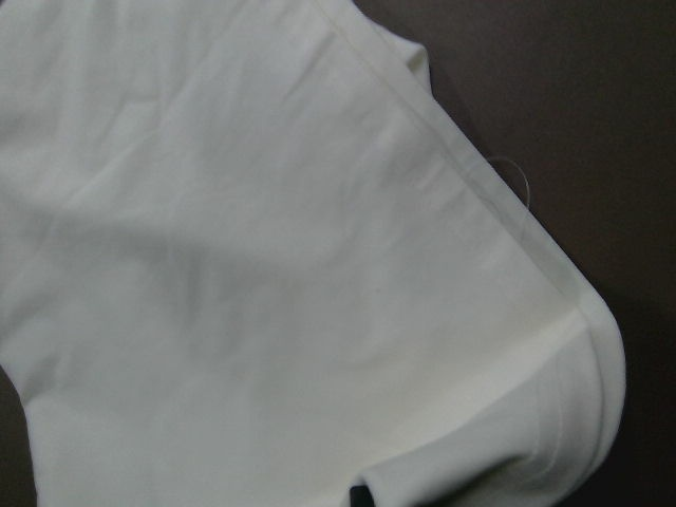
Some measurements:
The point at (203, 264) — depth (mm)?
265 millimeters or so.
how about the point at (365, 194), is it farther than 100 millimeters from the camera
yes
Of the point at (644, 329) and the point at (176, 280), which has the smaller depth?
The closer one is the point at (644, 329).
